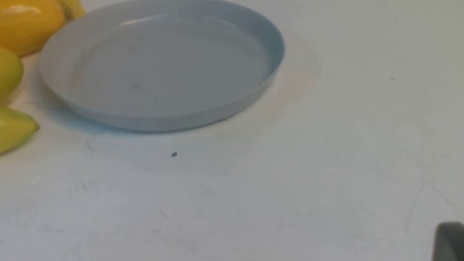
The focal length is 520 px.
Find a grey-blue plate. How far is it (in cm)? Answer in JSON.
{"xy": [160, 60], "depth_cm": 44.7}
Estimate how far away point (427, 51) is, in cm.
47.3
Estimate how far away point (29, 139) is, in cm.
37.1
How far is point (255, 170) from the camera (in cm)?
35.0
